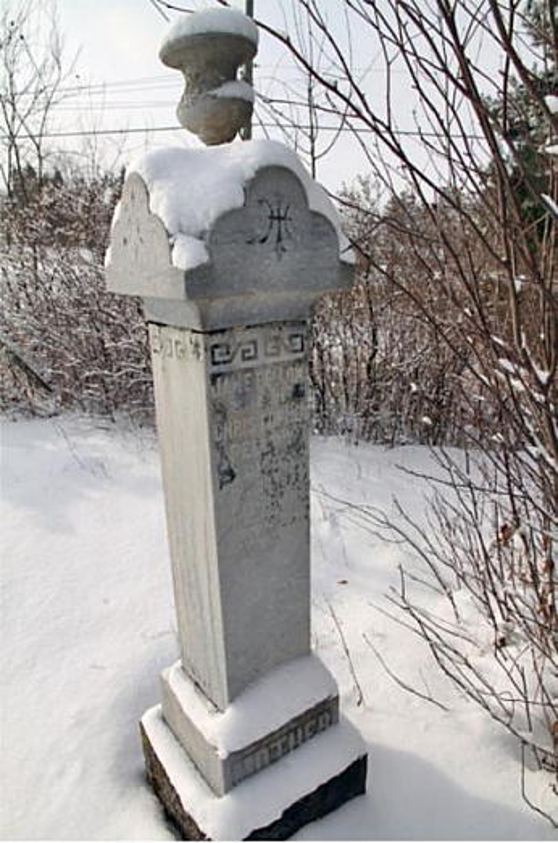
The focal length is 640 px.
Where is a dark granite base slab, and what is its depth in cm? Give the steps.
Location: (278, 826)
Endpoints: (157, 795), (362, 793)
Apparent size = √((362 − 157)² + (795 − 793)²) = 205 px
Physical size ≈ 52.0 cm
Depth = focal length × physical size ÷ apparent size = 640 × 52.0 ÷ 205 = 162.3 cm
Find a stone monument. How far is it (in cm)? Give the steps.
Location: (236, 455)
Endpoints: (216, 10), (255, 835)
Apparent size = √((255 − 216)² + (835 − 10)²) = 826 px
Physical size ≈ 193.2 cm
Depth = focal length × physical size ÷ apparent size = 640 × 193.2 ÷ 826 = 149.7 cm
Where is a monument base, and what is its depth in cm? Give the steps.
Location: (260, 792)
Endpoints: (154, 789), (365, 782)
Apparent size = √((365 − 154)² + (789 − 782)²) = 211 px
Physical size ≈ 52.5 cm
Depth = focal length × physical size ÷ apparent size = 640 × 52.5 ÷ 211 = 159.2 cm
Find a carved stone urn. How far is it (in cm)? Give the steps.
Location: (212, 71)
Endpoints: (210, 10), (215, 144)
Apparent size = √((215 − 210)² + (144 − 10)²) = 134 px
Physical size ≈ 28.1 cm
Depth = focal length × physical size ÷ apparent size = 640 × 28.1 ÷ 134 = 134.2 cm
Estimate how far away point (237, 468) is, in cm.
148.8
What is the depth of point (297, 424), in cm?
157.8
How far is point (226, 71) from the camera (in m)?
1.361
